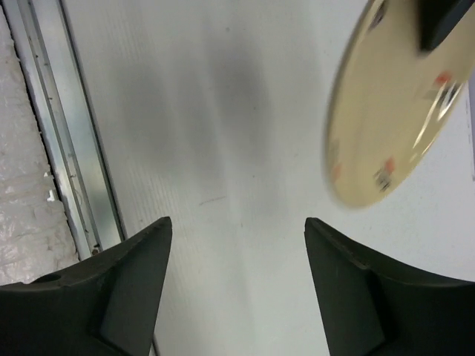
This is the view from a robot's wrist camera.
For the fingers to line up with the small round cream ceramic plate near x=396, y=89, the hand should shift 4.2 inches to the right.
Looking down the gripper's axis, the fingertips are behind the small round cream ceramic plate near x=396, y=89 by 3.6 inches.
